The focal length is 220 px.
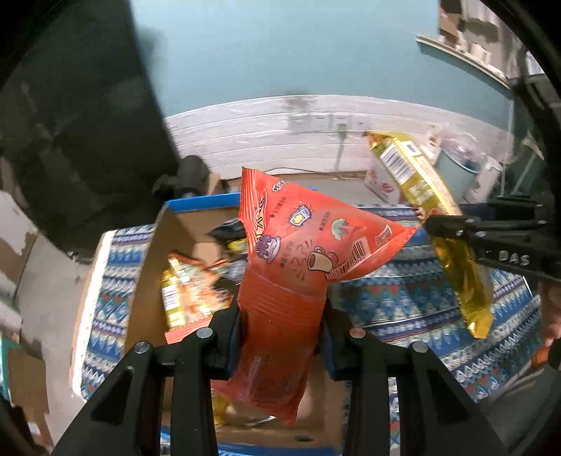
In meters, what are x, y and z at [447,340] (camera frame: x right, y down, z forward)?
(0.268, 0.165, 0.233)

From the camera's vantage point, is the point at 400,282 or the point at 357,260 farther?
the point at 400,282

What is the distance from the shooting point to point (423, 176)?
14.8 centimetres

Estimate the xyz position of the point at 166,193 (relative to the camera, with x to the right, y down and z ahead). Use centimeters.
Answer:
(-44.4, -16.9, 75.7)

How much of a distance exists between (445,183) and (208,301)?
3.410 feet

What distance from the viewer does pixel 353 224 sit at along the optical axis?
9.4 cm

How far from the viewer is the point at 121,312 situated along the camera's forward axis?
30.9cm

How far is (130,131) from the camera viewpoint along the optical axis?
51.0 cm

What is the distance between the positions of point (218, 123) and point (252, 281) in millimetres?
846

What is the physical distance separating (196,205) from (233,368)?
26.9cm

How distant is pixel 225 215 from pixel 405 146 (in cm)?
25.5

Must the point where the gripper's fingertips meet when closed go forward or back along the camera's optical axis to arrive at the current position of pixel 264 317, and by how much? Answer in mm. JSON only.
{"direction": "back", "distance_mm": 44}

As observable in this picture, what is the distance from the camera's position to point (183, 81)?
0.589 metres

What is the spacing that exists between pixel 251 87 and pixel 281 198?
2.483ft

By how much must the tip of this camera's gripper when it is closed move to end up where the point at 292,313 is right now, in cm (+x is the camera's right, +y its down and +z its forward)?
(0.6, -0.3, -4.6)

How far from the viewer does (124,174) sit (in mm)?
523

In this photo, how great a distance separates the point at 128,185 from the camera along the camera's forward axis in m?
0.548

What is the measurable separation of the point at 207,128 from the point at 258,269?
863mm

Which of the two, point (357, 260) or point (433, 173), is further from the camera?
point (433, 173)

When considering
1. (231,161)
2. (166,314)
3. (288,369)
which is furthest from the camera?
(231,161)

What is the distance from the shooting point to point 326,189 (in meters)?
0.950

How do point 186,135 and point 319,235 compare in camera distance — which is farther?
point 186,135

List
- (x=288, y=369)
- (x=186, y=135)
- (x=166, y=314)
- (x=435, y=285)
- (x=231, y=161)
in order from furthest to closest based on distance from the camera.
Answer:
(x=231, y=161)
(x=186, y=135)
(x=435, y=285)
(x=166, y=314)
(x=288, y=369)

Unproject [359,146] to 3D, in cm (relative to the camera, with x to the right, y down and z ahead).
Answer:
(35.3, -39.5, 84.4)

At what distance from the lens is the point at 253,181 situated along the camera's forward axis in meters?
0.113

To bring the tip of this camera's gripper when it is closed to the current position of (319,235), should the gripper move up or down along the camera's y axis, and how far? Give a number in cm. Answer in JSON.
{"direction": "up", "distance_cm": 3.5}

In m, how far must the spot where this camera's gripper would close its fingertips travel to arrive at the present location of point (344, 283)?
0.195
